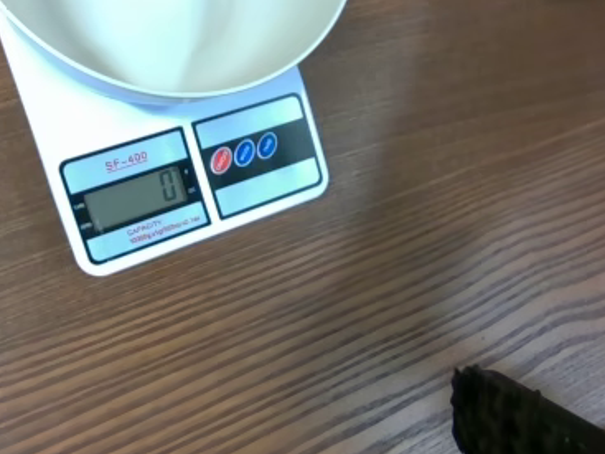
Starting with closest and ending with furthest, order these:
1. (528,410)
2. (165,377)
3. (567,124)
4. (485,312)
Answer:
1. (528,410)
2. (165,377)
3. (485,312)
4. (567,124)

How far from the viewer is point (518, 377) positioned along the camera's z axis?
15.35 inches

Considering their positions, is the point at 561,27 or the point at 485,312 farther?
the point at 561,27

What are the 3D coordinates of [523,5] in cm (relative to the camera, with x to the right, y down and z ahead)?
(16.2, -16.5, 41.7)

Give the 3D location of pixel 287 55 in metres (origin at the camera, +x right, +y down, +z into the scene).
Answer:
(-0.007, -0.074, 0.229)

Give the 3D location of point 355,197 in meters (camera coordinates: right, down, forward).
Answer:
(0.032, -0.019, 0.346)

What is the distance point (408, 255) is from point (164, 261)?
6.24 inches

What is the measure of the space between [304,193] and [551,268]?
0.202 meters

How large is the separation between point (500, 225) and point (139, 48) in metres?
0.270

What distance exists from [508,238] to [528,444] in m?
0.328

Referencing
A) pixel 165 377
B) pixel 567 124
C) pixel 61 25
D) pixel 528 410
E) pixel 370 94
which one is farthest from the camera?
pixel 567 124

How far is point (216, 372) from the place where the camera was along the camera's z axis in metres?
0.302

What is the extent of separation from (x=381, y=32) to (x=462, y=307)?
190 mm

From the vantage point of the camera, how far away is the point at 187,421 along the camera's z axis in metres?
0.293

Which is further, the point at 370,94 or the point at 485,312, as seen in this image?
the point at 485,312

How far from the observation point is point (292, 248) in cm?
32.6

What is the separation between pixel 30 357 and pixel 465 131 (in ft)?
1.018

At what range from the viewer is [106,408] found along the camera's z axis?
275mm

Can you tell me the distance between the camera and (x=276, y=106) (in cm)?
30.4

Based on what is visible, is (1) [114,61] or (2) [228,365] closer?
(1) [114,61]

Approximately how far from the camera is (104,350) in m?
0.276

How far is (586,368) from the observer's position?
41.5 cm

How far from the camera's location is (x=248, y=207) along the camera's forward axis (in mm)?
300
